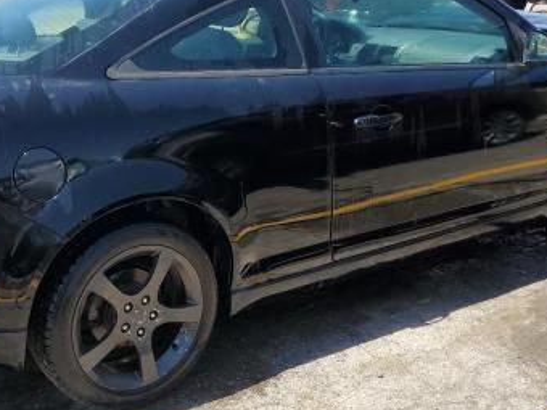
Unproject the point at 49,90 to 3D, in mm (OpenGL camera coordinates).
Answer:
(-719, 367, -2648)

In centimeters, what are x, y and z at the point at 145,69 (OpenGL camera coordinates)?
(-44, 47, -287)

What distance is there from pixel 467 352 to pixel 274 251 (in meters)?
0.97

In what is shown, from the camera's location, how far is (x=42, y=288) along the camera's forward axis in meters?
2.71

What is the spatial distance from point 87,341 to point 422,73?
5.89 feet

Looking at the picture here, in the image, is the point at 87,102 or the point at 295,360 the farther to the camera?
the point at 295,360

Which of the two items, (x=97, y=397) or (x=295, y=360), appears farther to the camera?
(x=295, y=360)

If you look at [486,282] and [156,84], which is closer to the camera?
[156,84]

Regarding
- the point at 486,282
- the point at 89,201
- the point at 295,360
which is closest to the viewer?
the point at 89,201

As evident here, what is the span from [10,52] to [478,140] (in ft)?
6.84

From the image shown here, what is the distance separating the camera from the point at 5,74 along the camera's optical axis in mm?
2672

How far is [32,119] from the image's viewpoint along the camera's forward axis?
258 centimetres

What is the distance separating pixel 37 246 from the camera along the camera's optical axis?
2576 millimetres

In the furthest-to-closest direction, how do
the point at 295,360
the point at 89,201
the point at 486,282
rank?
the point at 486,282 → the point at 295,360 → the point at 89,201

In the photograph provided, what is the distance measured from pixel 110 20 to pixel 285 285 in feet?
4.00

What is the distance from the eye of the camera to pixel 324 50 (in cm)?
333

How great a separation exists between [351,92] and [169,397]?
4.48 ft

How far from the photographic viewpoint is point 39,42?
2.91 metres

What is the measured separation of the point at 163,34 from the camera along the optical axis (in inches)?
115

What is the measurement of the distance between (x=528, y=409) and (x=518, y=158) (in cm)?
134

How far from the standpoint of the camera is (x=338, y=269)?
11.5ft

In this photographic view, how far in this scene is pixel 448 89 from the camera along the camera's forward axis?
3690mm

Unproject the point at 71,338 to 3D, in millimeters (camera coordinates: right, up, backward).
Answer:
(-672, -446, -2769)
